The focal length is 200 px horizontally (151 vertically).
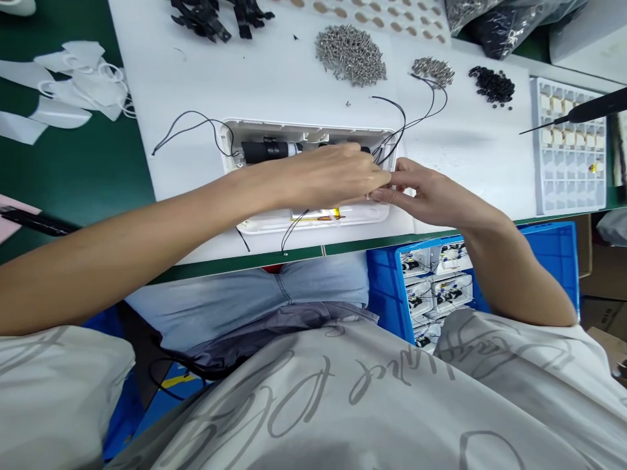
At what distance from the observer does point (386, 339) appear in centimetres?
25.9

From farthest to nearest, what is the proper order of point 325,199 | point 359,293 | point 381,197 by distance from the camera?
point 359,293 → point 381,197 → point 325,199

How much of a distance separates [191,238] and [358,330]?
0.269 m

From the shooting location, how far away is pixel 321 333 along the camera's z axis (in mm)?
296

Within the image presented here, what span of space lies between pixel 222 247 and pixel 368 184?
0.169 meters

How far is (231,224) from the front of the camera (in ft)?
0.545

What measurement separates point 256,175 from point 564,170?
688mm

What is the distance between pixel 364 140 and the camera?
0.239 m

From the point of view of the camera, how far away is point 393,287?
53.5cm

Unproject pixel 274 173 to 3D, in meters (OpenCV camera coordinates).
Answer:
(-0.032, -0.068, 0.169)

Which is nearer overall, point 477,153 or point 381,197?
point 381,197

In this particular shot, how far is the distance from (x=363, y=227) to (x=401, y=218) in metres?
0.065

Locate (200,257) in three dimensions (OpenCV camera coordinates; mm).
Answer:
(-119, 31, 220)

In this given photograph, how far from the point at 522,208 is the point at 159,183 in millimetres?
589

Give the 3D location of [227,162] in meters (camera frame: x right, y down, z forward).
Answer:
(-0.076, -0.086, 0.183)

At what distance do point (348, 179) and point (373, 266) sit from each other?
50.4 cm

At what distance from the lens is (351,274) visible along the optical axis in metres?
0.508

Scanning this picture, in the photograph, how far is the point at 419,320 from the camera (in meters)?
0.688

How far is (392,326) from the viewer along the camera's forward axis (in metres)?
0.585

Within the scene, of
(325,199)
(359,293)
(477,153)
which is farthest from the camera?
(359,293)

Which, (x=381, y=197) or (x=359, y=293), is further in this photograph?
(x=359, y=293)

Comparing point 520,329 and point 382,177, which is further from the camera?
point 520,329

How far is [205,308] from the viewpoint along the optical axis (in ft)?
1.264
